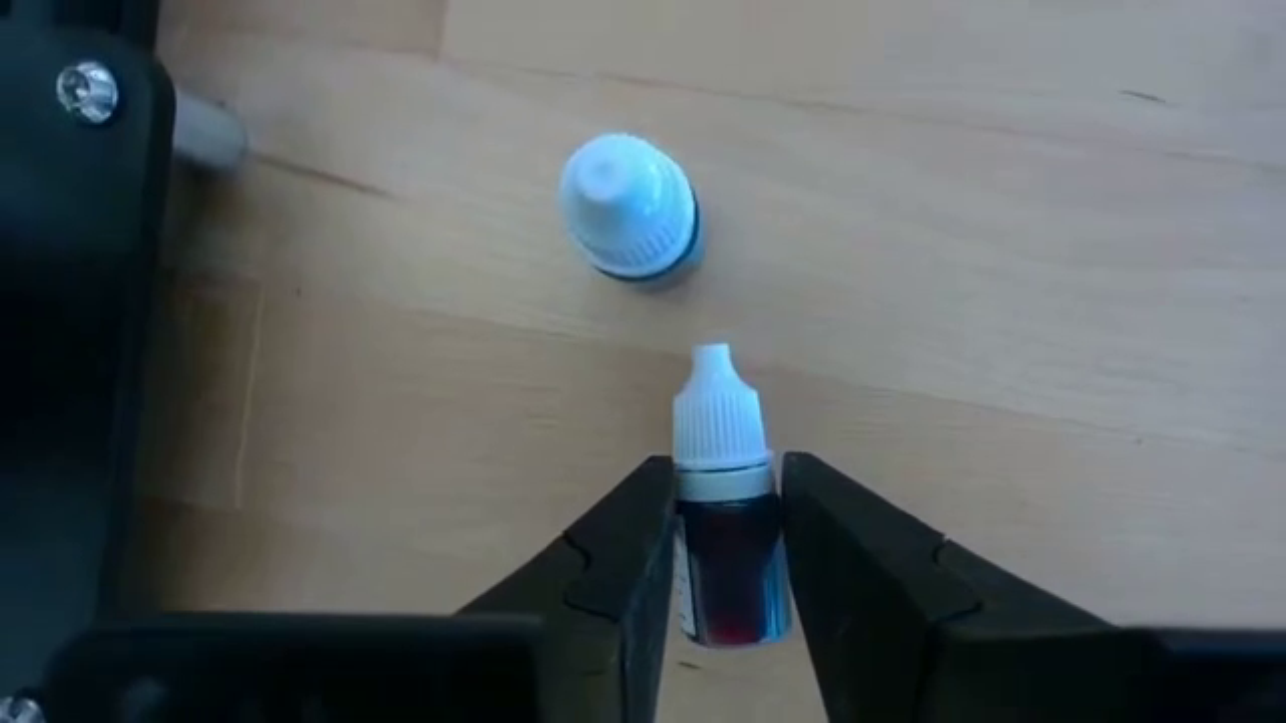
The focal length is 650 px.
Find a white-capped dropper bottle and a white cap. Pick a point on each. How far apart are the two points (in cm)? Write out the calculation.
White-capped dropper bottle: at (730, 553), depth ≈ 10.1 cm
White cap: at (627, 201), depth ≈ 7.7 cm
Gap in the image plane ≈ 5.1 cm
Depth gap = 10.1 − 7.7 = 2.4 cm
Distance = √(gap in the image plane² + depth gap²) = √(5.1² + 2.4²) = 5.6 cm
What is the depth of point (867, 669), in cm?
7.1
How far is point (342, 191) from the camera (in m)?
0.122
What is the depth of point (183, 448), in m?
0.129
